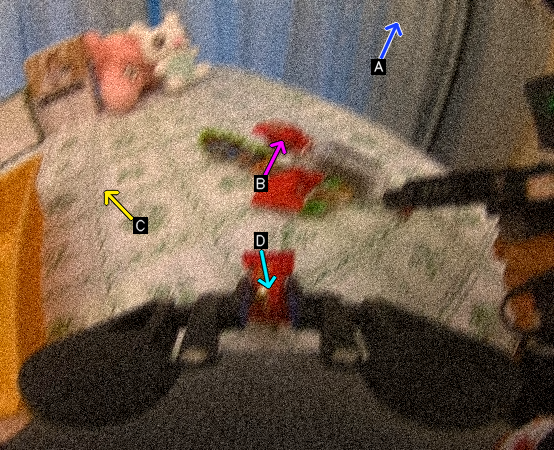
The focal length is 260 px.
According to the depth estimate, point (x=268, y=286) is 14.1 centimeters from the camera.
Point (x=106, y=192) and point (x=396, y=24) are 111.8 centimeters apart.
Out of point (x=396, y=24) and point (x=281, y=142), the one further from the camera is point (x=396, y=24).
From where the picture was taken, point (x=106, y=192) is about 24.9 centimeters away.
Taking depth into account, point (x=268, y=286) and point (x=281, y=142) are 19.1 centimeters apart.
